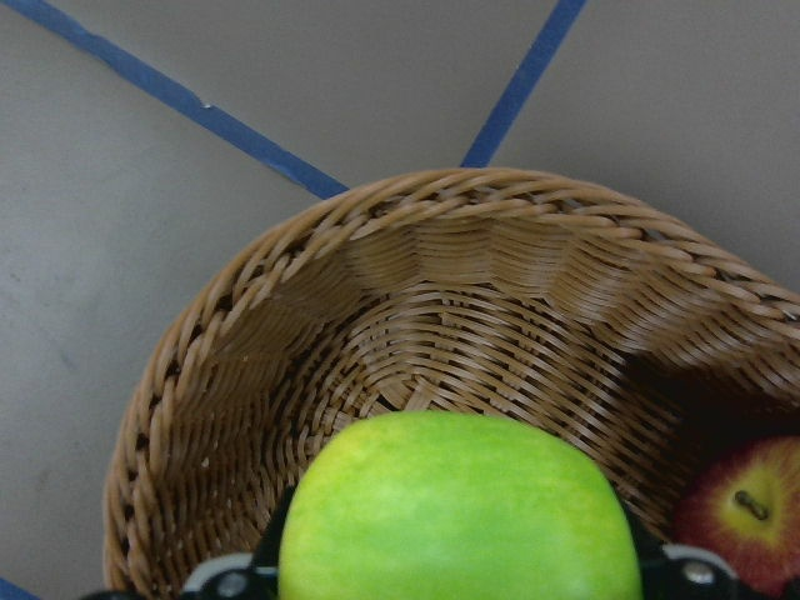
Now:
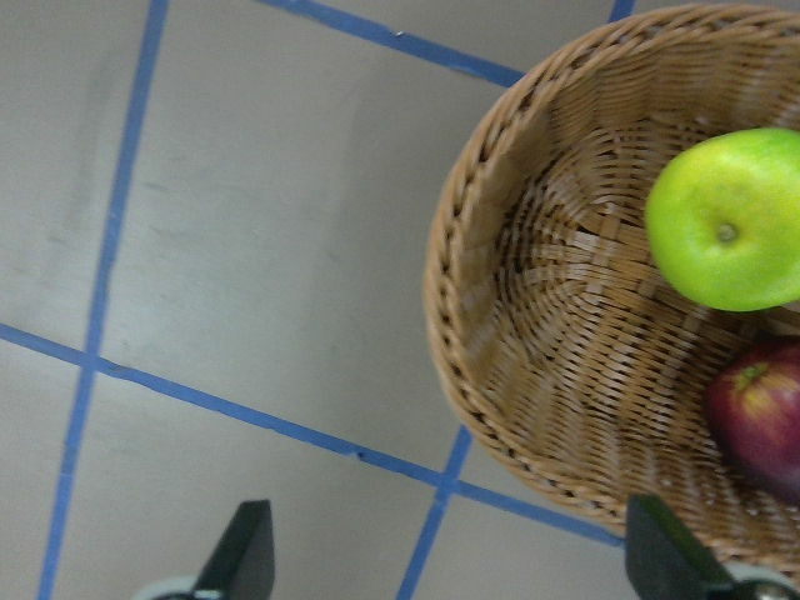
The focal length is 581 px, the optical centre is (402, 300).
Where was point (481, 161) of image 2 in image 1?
[222, 307]
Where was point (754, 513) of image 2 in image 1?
out of view
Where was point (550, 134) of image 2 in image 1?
[350, 281]
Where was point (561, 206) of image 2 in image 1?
[363, 367]
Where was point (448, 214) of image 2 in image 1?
[161, 367]
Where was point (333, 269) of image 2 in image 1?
[65, 377]
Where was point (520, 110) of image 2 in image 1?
[287, 252]
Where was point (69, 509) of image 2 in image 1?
out of view
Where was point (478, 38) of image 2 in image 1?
[304, 136]
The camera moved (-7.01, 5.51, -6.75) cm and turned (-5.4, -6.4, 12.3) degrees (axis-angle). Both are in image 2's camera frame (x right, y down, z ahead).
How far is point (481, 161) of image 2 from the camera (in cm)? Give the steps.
Same point in image 1: (222, 307)
Lens distortion: small
Without the rotation = (222, 307) rotated by (5.4, 6.4, -12.3) degrees = (290, 283)
Shift in x = 290 − 481 = -191 px
Pixels from centre = 290 − 402 = -112 px
Depth = (focal length × move right − pixels from centre × move ahead) / shift = (581 × (-7.01) − (-112) × (-6.75)) / (-191) = (-4072.81 − 756) / (-191) = -4828.81 / (-191) = 25.3 cm
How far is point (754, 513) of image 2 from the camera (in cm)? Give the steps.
Same point in image 1: out of view, so can't triangulate
Estimated depth ≈ 31.0 cm
